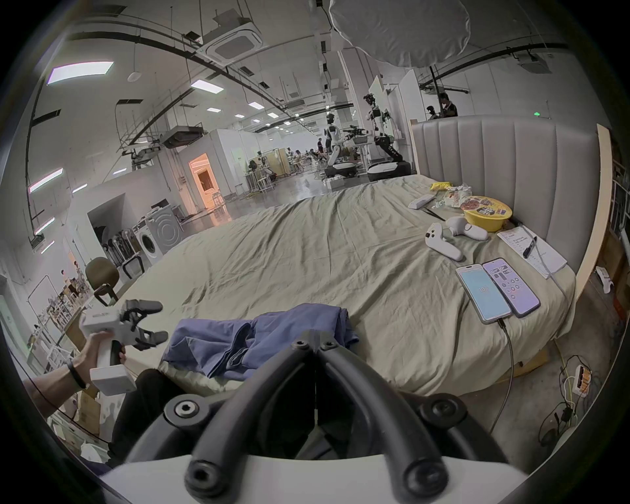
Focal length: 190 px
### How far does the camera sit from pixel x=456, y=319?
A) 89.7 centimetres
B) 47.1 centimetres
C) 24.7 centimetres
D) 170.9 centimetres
C

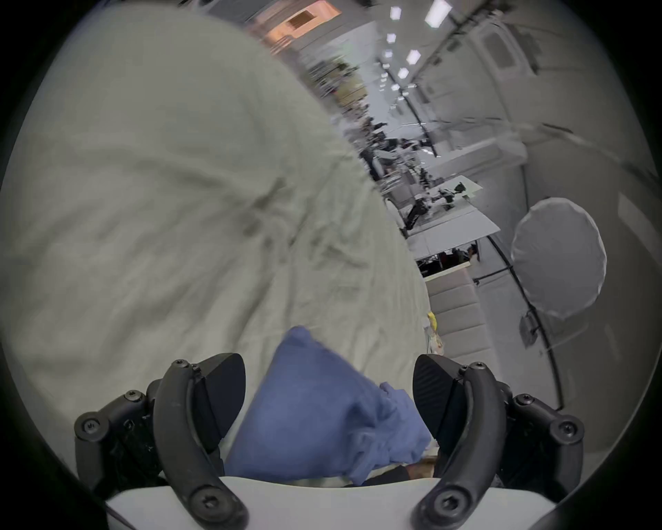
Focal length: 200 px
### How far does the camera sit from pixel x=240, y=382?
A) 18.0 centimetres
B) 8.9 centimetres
B

